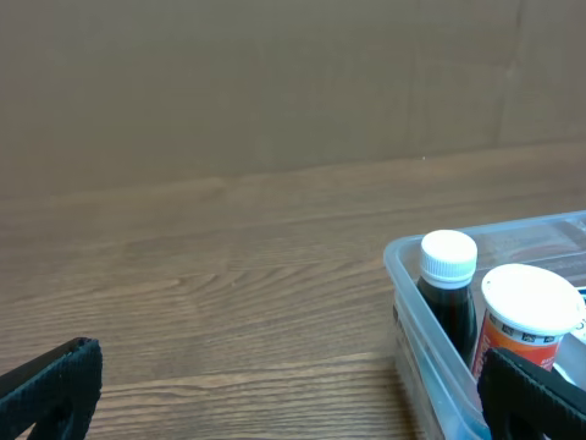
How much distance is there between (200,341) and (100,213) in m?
0.303

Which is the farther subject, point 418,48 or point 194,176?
point 194,176

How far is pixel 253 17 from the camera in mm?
506

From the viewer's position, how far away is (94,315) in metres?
0.359

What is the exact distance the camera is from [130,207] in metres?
0.544

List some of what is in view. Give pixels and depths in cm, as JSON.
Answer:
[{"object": "brown cardboard wall", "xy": [265, 73], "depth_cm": 54.1}]

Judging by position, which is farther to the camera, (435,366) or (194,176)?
(194,176)

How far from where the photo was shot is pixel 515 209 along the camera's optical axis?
466mm

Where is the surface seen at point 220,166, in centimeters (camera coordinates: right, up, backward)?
(-11.1, 8.1, -60.3)

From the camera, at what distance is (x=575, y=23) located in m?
0.546

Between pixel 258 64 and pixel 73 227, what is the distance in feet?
1.063

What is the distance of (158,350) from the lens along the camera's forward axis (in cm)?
31.9

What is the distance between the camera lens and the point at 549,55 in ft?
1.851

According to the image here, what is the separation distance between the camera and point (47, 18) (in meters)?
0.484

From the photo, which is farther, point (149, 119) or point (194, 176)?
point (194, 176)

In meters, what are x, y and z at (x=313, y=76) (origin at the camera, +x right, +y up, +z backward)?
(0.028, 0.198, -0.549)

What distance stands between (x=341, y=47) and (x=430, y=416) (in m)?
0.465

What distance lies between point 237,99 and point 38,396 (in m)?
0.525
